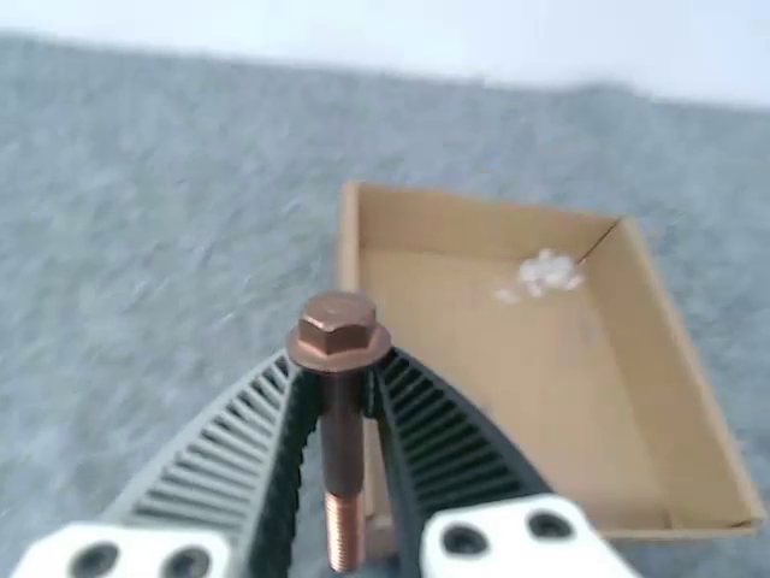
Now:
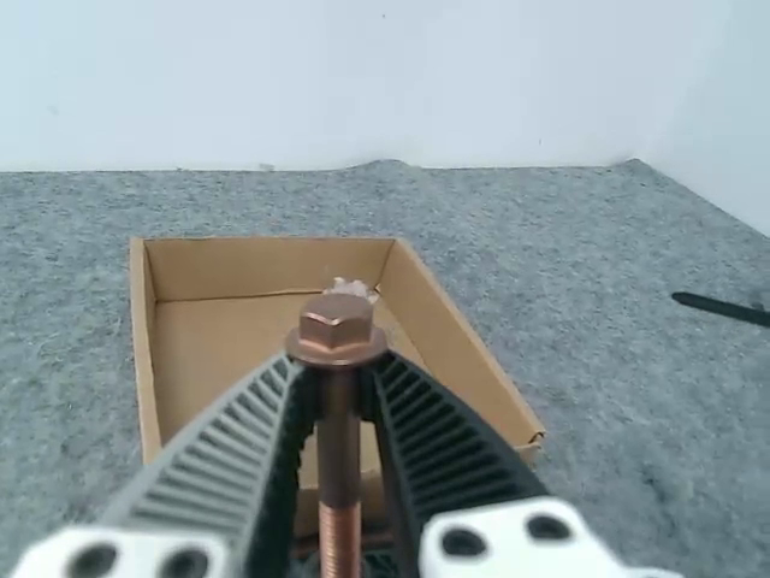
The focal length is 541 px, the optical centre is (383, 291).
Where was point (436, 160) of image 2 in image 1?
[671, 94]
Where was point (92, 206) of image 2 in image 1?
[298, 114]
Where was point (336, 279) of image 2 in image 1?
[542, 252]
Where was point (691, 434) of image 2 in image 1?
out of view
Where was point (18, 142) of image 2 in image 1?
[236, 31]
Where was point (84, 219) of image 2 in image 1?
[291, 130]
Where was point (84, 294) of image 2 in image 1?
[290, 223]
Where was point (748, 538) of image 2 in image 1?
out of view
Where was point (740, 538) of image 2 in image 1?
out of view
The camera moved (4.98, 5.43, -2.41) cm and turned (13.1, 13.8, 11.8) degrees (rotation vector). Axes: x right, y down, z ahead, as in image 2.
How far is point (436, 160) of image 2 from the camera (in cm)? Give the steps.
In image 1: (671, 94)
Lens distortion: small
Without the rotation = (671, 94) rotated by (-13.1, -13.8, -11.8) degrees = (482, 201)
Shift in x = 482 - 436 = 46 px
Pixels from centre = 482 - 383 = 99 px
Depth = (focal length × move right - pixels from centre × move ahead) / shift = (541 × 4.98 - 99 × (-2.41)) / 46 = (2694.18 - (-238.59)) / 46 = 2932.77 / 46 = 63.8 cm
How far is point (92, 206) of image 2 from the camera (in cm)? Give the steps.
In image 1: (298, 114)
Lens distortion: small
Without the rotation = (298, 114) rotated by (-13.1, -13.8, -11.8) degrees = (140, 270)
Shift in y = 270 - 206 = 64 px
Pixels from centre = 270 - 291 = -21 px
Depth = (focal length × move down - pixels from centre × move ahead) / shift = (541 × 5.43 - (-21) × (-2.41)) / 64 = (2937.63 - 50.61) / 64 = 2887.02 / 64 = 45.1 cm
